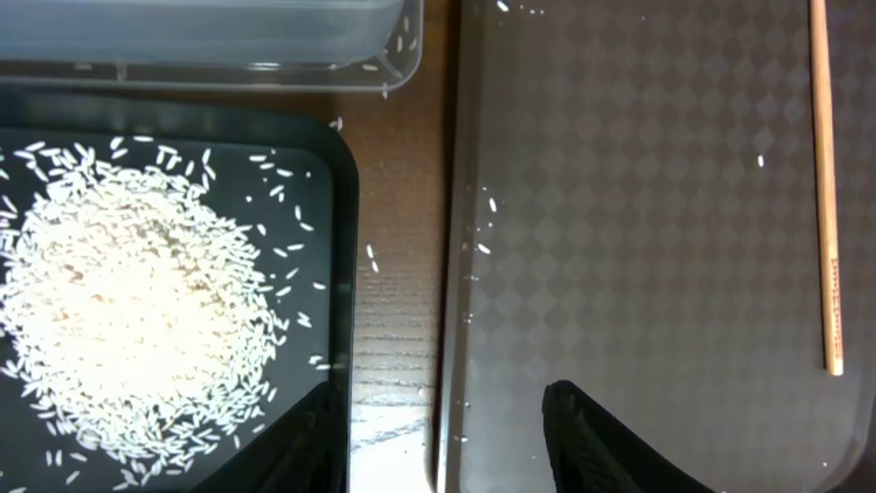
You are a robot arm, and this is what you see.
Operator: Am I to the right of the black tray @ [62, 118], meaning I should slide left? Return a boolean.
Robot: True
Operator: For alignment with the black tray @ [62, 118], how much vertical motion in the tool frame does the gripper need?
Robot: Around 1.6 inches up, I think.
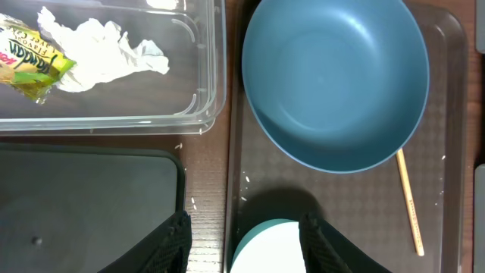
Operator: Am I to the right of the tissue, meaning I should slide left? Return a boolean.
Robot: True
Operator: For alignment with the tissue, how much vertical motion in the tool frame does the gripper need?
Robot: Around 2.0 inches up, I think.
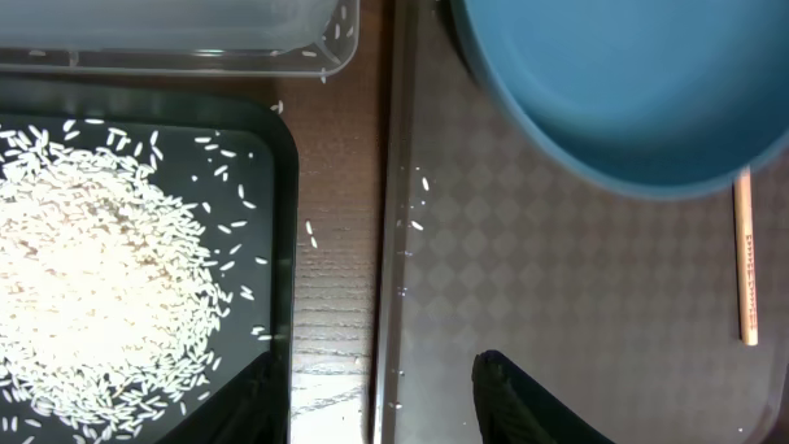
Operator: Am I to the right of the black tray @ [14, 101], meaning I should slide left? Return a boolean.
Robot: True
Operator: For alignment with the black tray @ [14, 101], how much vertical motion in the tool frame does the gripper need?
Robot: Around 1.6 inches up, I think.
